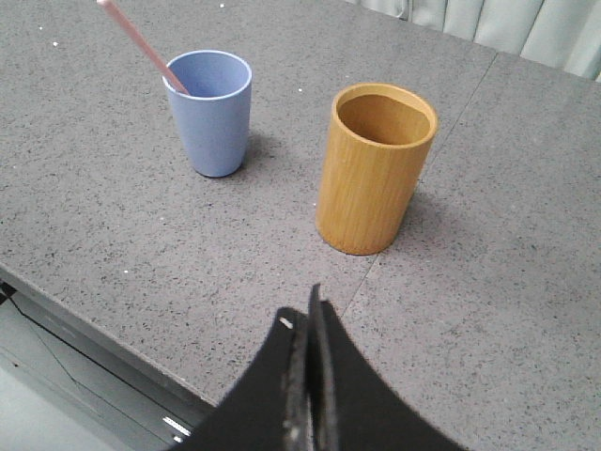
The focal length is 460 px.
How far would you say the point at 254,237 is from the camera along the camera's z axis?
1.412 ft

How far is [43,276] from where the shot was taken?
1.268ft

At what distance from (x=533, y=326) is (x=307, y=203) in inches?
8.94

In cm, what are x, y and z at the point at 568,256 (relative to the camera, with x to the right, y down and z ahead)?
(25.7, 3.9, 44.3)

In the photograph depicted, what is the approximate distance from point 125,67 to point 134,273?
325mm

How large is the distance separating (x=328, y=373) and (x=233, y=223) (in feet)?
1.199

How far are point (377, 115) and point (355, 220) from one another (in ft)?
0.301

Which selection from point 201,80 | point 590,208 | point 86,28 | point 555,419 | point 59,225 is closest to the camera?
point 555,419

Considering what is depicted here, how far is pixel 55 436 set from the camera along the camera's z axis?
100.6cm

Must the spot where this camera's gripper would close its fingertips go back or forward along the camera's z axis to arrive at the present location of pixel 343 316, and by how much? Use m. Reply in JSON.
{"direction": "forward", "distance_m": 0.266}

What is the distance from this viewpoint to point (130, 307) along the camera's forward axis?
0.374 m

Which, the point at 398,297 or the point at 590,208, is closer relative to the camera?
the point at 398,297

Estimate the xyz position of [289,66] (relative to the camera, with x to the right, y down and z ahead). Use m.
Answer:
(-0.011, -0.201, 0.629)

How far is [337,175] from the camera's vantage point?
0.366 metres

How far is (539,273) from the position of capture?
1.400 ft

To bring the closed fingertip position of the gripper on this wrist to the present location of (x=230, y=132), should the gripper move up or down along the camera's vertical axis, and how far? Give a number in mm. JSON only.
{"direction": "up", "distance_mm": 108}

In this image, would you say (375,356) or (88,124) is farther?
(88,124)

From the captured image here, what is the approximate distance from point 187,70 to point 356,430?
1.387ft

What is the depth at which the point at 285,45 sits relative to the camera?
0.663 meters

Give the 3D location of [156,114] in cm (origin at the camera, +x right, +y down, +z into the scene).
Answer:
(-16.4, -11.7, 54.0)

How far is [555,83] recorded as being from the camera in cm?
64.7

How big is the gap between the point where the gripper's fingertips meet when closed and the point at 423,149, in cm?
25.5

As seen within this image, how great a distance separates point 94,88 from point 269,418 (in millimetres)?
580

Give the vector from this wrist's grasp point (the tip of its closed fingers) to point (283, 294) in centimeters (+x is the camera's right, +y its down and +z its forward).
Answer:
(-1.5, 3.6, 27.6)

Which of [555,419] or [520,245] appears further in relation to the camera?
[520,245]

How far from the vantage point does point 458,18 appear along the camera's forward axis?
2.282 feet

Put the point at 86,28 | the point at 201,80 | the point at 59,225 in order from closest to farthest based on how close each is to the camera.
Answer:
the point at 59,225, the point at 201,80, the point at 86,28
